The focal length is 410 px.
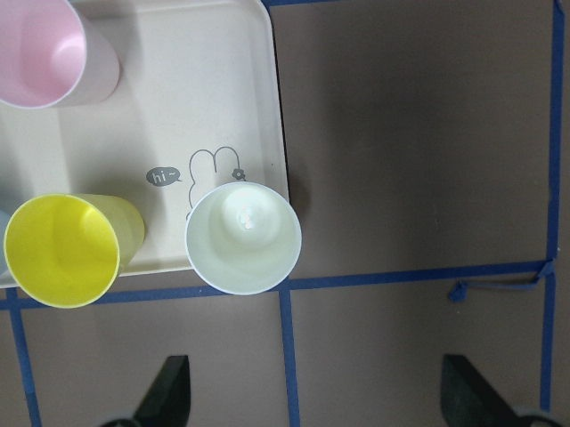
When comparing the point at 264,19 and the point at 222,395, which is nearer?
the point at 264,19

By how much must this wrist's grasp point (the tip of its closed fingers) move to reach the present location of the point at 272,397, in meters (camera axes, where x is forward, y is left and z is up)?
(0.225, 0.026, -0.113)

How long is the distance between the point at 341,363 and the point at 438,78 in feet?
0.863

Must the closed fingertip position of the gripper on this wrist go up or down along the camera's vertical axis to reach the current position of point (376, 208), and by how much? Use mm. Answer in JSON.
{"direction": "up", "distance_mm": 63}

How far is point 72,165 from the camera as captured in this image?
0.344 metres

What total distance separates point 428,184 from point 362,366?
17.6 centimetres

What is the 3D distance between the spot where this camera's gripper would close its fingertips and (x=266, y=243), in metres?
0.201

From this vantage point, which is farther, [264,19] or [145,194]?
[145,194]

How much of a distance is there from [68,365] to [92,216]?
14.6 centimetres

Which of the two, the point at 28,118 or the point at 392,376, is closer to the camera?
the point at 28,118

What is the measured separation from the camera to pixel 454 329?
0.377 m

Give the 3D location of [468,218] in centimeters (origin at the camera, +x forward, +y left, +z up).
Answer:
(36.0, -15.7, -0.3)

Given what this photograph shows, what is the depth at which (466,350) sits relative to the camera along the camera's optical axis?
38.0 centimetres

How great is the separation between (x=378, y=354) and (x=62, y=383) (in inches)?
11.47

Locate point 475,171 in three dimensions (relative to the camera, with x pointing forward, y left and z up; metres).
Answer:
(0.353, -0.160, 0.038)

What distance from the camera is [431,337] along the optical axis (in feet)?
1.239

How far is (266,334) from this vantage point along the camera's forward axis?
0.375 m

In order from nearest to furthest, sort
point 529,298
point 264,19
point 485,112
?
point 264,19
point 485,112
point 529,298

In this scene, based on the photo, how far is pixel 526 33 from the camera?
33.4 centimetres

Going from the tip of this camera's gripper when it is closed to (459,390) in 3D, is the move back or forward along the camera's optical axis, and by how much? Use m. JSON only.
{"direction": "back", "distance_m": 0.030}

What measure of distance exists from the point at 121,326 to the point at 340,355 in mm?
200

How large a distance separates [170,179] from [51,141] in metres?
0.101

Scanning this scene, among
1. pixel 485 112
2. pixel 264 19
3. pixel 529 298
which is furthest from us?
pixel 529 298

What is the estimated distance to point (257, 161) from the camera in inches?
13.64

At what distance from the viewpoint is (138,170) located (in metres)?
0.346

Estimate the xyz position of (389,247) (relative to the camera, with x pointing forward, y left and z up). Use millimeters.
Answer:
(363, -90, -29)

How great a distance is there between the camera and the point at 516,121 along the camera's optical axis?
1.136 feet
